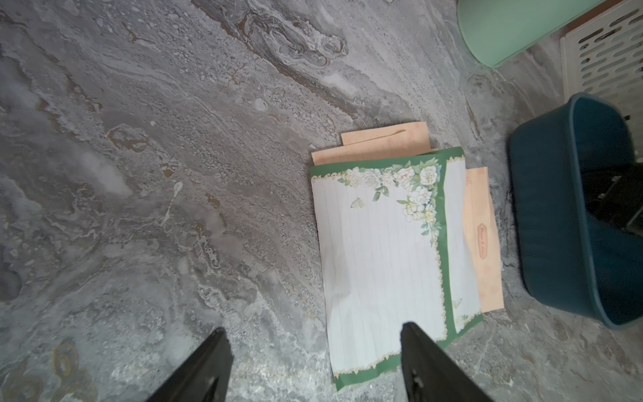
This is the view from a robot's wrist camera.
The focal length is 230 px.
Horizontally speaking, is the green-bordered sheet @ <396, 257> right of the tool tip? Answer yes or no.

Yes.

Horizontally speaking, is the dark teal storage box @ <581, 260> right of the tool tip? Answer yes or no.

Yes.

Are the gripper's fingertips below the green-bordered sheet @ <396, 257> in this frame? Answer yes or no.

Yes.

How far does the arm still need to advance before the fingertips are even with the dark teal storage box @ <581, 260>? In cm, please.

Around 11.3 centimeters.

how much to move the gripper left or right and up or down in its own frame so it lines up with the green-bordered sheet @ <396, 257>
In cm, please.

7.0 centimeters to the right and 3.8 centimeters down.

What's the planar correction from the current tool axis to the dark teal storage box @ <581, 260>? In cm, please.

26.3 centimeters to the right and 5.7 centimeters down.

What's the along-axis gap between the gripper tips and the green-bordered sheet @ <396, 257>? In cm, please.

Around 9.3 centimeters.

